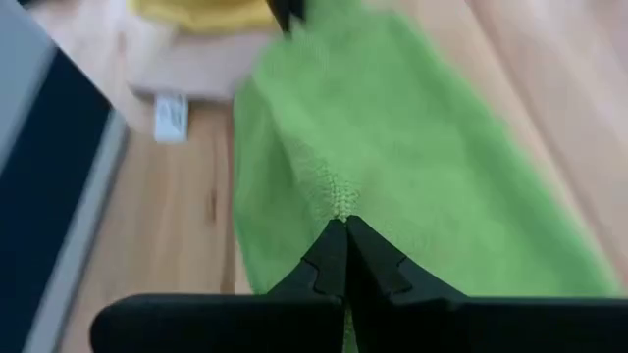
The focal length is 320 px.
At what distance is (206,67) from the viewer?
0.308 m

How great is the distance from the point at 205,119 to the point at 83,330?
0.192 metres

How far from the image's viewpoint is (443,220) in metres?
0.203

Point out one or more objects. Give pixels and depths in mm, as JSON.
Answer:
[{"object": "small white tag", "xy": [171, 116], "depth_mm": 307}]

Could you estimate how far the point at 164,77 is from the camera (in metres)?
0.318

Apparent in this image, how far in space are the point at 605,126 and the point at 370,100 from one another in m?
0.159

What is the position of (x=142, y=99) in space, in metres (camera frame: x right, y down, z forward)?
(-0.182, -0.084, 0.331)

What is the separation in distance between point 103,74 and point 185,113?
148 millimetres

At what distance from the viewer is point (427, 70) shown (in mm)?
256

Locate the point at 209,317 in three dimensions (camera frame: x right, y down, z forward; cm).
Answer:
(-1.1, 1.5, 3.4)

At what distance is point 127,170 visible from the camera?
290mm

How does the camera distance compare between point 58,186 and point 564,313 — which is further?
point 58,186

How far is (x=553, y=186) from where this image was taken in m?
0.201

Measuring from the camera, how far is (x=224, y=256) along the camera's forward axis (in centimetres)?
23.1

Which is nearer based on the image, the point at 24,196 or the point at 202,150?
the point at 24,196

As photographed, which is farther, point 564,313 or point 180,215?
point 180,215

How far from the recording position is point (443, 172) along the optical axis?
21.8 cm

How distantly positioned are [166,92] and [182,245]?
162 millimetres
